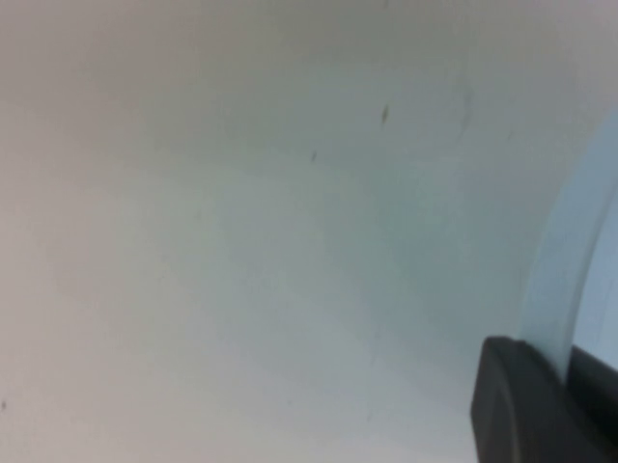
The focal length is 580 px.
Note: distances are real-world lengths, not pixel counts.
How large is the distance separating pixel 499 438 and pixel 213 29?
135 mm

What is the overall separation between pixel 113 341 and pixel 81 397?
0.017 meters

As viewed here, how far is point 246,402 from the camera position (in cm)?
17.1

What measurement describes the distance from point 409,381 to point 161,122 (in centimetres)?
10.9

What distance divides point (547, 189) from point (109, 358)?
14.8 cm

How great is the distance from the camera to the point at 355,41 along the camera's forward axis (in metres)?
0.185

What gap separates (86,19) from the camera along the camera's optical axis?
166 millimetres

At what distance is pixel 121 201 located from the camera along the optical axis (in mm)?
166

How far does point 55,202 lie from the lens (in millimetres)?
162

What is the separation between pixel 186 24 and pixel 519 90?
0.110m

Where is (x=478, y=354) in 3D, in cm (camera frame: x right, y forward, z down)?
(5.6, 18.8, 3.7)

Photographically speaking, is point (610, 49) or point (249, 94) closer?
point (249, 94)

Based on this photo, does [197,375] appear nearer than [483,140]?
Yes

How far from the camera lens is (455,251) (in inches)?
7.49

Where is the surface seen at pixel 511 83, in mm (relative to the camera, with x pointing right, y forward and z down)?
(70, 198, -52)

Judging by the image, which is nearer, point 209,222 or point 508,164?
point 209,222

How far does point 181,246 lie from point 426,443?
0.318 ft

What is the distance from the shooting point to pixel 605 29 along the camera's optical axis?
0.670 ft

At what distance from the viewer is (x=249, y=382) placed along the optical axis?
0.564 feet

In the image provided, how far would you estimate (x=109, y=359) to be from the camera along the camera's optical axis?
0.535 ft

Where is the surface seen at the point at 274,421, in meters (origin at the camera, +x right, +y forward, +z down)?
(-0.008, 0.173, 0.054)
